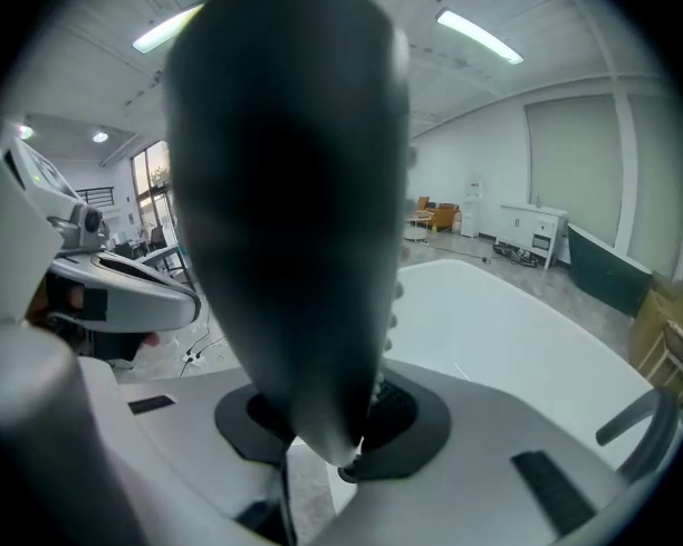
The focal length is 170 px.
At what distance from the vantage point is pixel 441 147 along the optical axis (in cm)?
324.8

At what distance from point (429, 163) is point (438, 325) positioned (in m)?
4.848

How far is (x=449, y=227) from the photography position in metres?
3.524

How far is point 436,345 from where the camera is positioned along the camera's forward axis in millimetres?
781

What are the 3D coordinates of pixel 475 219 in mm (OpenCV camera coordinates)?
(2771, -1103, 2871)

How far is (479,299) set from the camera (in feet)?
1.998

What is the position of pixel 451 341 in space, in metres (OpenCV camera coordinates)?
(0.550, 0.341, 0.728)

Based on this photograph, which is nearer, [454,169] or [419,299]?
[419,299]

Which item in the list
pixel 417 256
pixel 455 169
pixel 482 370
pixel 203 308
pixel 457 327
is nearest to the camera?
pixel 482 370

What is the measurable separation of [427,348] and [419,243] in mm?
2505

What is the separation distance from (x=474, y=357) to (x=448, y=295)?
0.316 metres

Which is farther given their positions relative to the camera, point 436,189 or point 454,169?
point 436,189

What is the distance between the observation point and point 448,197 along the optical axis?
360.5 cm

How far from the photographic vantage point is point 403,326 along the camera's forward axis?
763 millimetres

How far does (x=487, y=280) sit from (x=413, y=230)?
2975 millimetres

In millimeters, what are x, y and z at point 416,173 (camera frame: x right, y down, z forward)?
(2278, -3000, 4443)

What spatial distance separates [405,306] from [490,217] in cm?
349.0

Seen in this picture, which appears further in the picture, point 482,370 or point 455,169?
point 455,169

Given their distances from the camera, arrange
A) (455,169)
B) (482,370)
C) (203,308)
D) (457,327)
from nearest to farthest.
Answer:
(482,370), (457,327), (203,308), (455,169)

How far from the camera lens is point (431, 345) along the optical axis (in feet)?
2.583

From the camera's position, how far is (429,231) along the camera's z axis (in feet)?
11.900

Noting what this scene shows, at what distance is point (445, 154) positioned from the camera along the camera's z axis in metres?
3.209

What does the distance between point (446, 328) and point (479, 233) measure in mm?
3459
